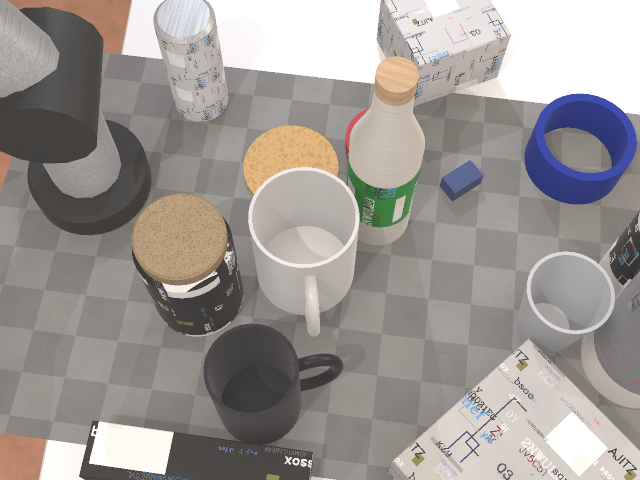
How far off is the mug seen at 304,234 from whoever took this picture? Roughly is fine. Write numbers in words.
Eight hundred sixteen millimetres
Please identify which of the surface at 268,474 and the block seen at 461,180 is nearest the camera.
The surface at 268,474
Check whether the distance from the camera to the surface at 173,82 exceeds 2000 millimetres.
No
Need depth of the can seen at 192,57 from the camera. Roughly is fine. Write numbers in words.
Seven hundred sixty-seven millimetres
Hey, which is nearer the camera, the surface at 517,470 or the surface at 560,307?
The surface at 517,470
